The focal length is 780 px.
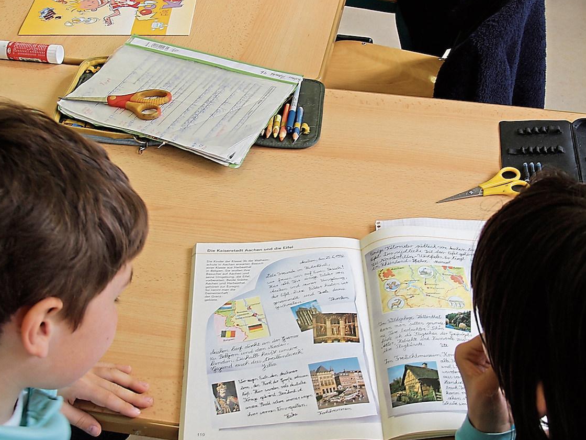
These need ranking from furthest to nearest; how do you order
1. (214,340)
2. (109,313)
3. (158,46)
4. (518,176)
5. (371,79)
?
(371,79) → (158,46) → (518,176) → (214,340) → (109,313)

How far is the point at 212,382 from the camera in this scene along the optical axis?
2.81 feet

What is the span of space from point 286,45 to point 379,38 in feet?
4.68

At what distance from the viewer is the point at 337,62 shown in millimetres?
1724

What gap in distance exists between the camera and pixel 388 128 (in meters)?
1.18

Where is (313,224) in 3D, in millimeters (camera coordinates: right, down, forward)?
(27, 7, 1027)

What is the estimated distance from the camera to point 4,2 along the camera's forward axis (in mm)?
1415

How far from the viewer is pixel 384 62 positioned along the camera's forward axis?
1.72m

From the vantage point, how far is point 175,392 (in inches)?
33.7

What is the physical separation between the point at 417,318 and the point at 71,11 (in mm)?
874

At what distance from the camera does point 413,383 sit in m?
0.84

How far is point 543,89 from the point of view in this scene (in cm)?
148

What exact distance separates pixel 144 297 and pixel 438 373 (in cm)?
36

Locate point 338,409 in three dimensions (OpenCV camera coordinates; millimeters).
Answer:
(49, 204, 832)

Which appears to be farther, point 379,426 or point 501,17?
point 501,17

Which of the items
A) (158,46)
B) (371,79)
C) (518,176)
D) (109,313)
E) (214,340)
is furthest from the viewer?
(371,79)

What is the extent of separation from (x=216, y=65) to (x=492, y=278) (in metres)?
0.73

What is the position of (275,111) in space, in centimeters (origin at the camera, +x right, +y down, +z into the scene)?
(-3, -16, 116)

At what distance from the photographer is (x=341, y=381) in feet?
2.81

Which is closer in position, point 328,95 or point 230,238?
point 230,238

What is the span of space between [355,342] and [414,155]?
0.35 meters

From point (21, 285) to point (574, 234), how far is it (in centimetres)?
45

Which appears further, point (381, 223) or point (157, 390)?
point (381, 223)
